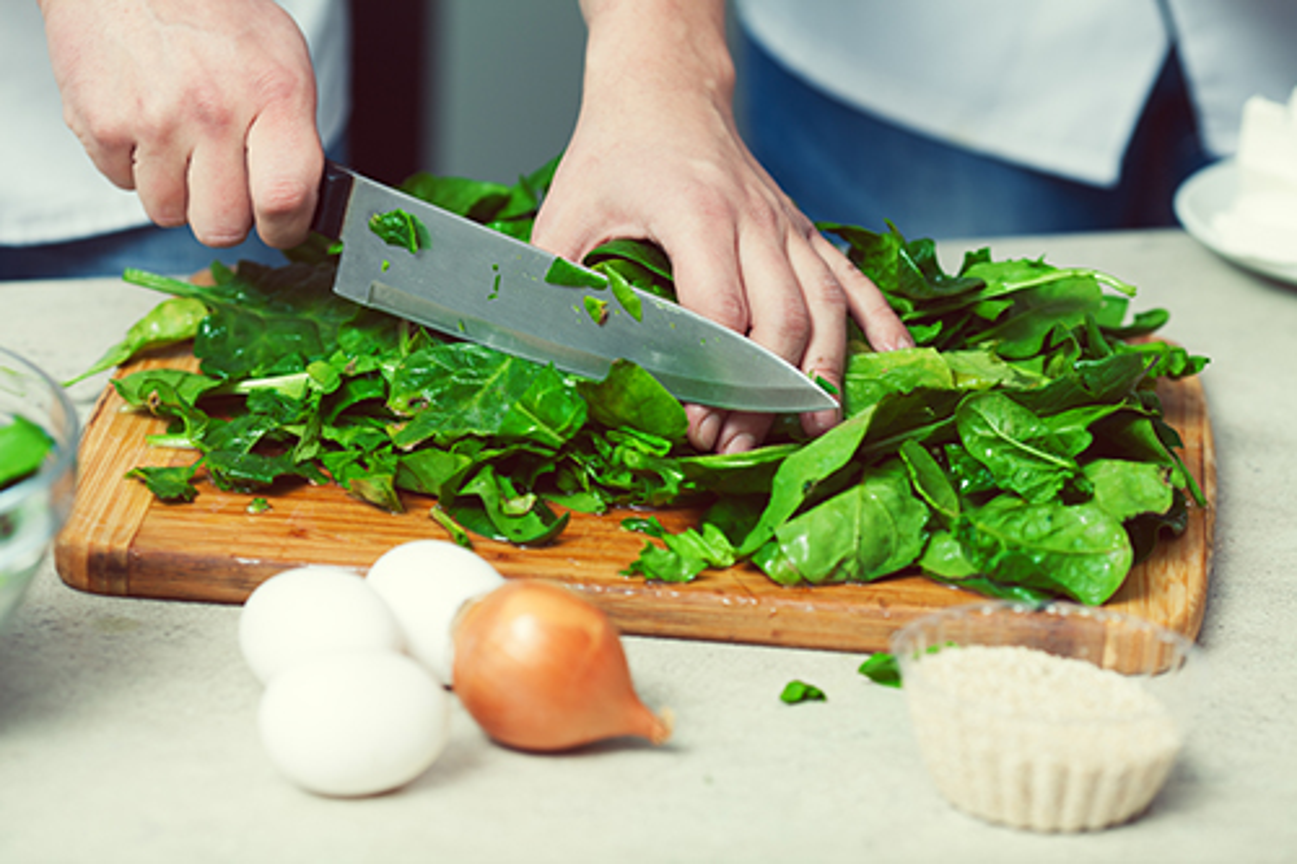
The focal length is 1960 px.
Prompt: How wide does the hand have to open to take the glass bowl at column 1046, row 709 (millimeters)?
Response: around 81mm

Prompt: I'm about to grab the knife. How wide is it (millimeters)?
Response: around 38mm

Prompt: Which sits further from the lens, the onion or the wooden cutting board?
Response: the wooden cutting board

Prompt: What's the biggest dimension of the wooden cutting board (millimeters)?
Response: around 387mm

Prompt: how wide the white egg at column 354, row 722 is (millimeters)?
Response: around 39mm

